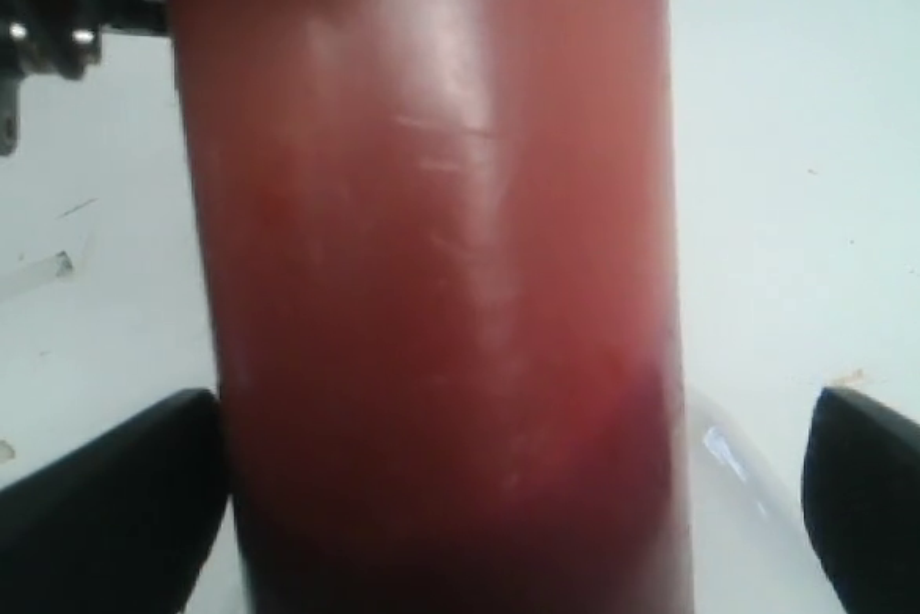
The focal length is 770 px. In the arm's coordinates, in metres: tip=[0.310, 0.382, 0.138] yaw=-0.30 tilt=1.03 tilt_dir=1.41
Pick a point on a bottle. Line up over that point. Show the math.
Bottle: pixel (441, 313)
Spot straight below the gripper: (511, 484)
Offset right in the picture ≈ 0.000 m
Offset up in the picture ≈ 0.002 m
Picture right, in the arm's axes = (cos(yaw), sin(yaw)) = (cos(-0.30), sin(-0.30)) = (0.955, -0.296)
Picture up, in the arm's axes = (-sin(yaw), cos(yaw)) = (0.296, 0.955)
Move = offset right × picture right + offset up × picture up = 0.000 × (0.955, -0.296) + 0.002 × (0.296, 0.955) = (0.001, 0.002) m
New position = tip + move = (0.310, 0.382) + (0.001, 0.002) = (0.311, 0.384) m
Distance to move = √(0.001² + 0.002²) = 0.002 m
Lined up already (within 0.02 m)? 0.002 < 0.02, so yes
